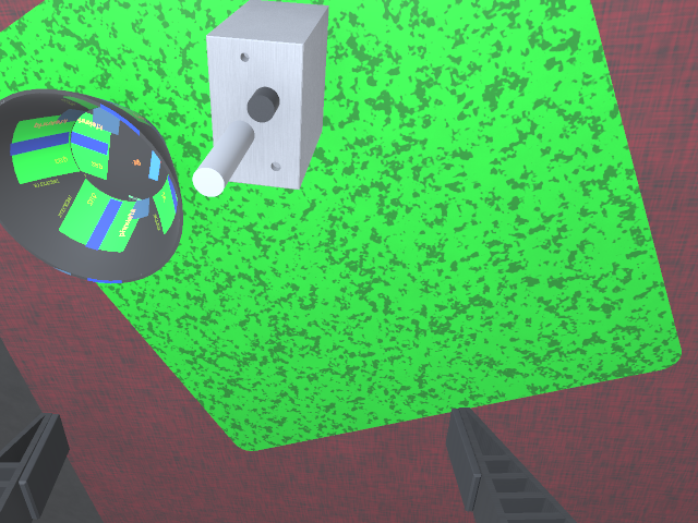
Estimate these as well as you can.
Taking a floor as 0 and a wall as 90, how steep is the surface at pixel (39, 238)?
Approx. 66 deg.
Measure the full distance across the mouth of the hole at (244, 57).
Approx. 0.4 cm.
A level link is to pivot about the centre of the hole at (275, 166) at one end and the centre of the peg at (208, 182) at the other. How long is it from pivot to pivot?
Approx. 2.4 cm.
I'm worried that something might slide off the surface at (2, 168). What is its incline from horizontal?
Approx. 65 deg.
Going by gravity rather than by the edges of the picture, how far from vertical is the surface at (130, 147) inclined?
Approx. 90 deg.
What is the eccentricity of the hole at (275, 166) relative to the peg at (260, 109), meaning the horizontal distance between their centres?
Approx. 3.4 cm.
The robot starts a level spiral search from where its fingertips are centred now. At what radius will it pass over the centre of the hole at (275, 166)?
Approx. 3.3 cm.
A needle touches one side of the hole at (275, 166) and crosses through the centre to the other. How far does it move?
Approx. 0.5 cm.
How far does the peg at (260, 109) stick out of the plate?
Approx. 1.1 cm.
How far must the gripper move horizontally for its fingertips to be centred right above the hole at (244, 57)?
Approx. 6.4 cm.
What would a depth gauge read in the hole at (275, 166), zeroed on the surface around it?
Approx. 0.4 cm.
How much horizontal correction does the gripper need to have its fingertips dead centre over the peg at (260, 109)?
Approx. 4.4 cm.
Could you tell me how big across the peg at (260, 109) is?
Approx. 1.3 cm.
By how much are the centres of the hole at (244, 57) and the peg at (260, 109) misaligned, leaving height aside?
Approx. 2.1 cm.
